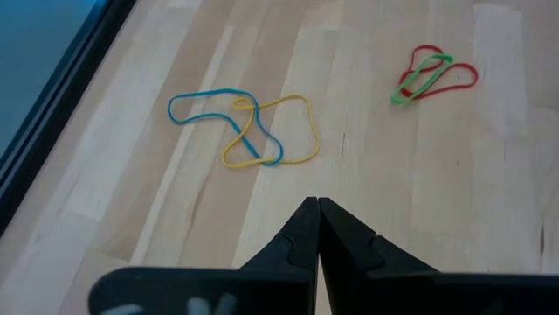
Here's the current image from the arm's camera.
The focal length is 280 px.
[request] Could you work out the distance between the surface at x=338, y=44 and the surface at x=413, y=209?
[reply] That's roughly 19.5cm.
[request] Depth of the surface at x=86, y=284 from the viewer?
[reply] About 25.2cm from the camera.
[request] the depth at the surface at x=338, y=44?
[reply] 31.7cm.
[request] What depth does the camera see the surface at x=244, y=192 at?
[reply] Its depth is about 26.5cm.
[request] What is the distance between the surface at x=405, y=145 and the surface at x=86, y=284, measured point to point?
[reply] It comes to 31.7cm.
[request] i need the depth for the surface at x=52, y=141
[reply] Maybe 31.4cm.
